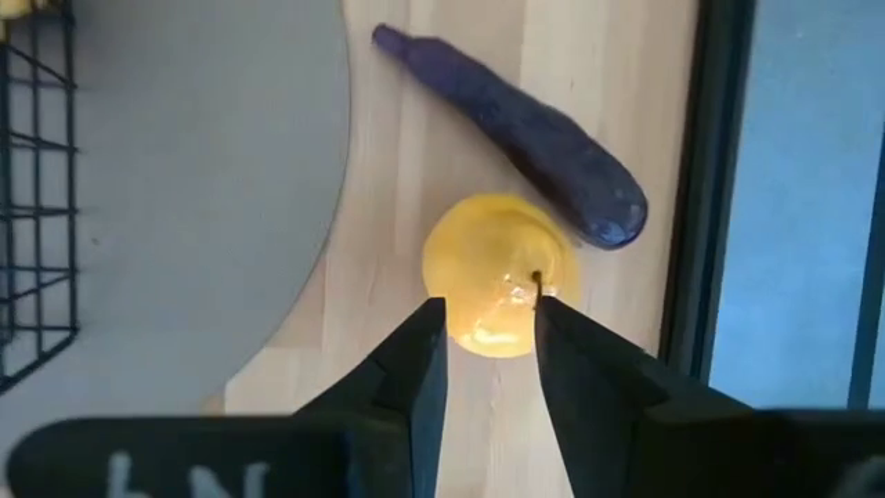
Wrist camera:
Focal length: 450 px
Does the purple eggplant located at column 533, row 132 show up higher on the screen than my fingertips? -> yes
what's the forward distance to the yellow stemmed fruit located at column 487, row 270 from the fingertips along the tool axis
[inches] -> 2.4 in
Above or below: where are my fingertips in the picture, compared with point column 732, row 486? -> above
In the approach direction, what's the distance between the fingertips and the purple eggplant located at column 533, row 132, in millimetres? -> 120 mm
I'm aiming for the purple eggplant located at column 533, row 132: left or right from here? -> right
